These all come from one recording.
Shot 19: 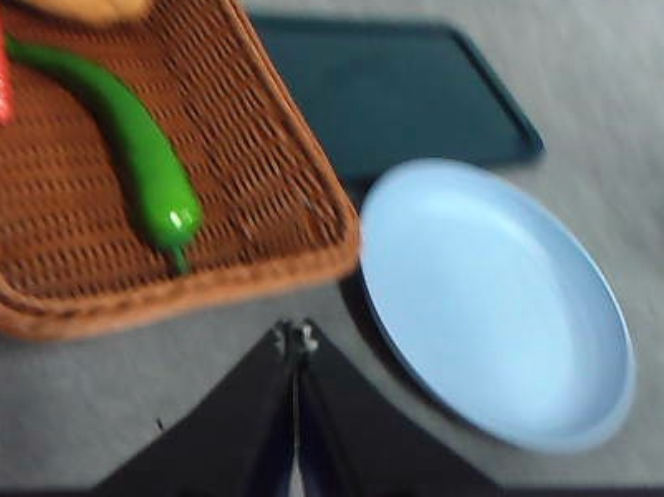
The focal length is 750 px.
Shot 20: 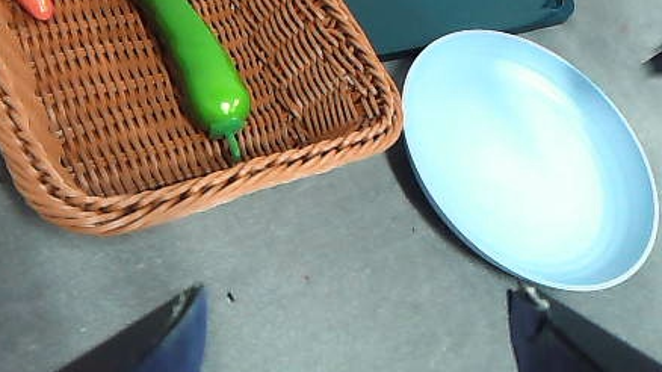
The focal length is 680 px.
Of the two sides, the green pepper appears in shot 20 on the left.
